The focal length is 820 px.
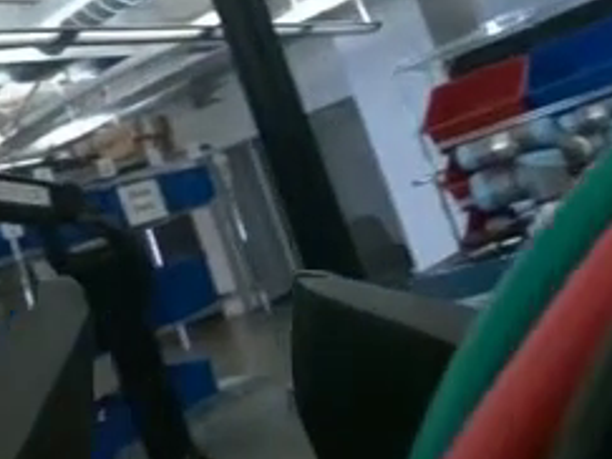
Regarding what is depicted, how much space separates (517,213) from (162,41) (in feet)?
8.548

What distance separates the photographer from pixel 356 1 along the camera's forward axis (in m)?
4.746

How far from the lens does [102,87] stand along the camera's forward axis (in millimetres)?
4510

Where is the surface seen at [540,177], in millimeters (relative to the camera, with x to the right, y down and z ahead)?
(647, -155, 2543)

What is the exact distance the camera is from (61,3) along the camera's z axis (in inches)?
171.10

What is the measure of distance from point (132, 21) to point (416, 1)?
5.340 ft

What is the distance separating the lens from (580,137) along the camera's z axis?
255.6 cm

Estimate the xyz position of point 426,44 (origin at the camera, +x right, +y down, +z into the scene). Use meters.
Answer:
(0.629, -1.010, 4.613)

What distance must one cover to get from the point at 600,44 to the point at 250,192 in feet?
6.136

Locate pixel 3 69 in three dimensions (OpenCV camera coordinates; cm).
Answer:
(-168.4, -89.4, 429.9)

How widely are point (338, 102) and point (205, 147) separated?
784mm

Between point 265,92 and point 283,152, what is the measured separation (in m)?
0.056

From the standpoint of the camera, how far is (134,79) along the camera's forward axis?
14.946 ft

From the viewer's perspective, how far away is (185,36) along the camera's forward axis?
4.620 metres

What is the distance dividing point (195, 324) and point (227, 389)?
40.5cm

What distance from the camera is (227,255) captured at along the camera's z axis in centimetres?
459.3

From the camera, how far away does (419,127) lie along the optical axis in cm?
450.9

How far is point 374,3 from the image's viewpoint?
472.6cm
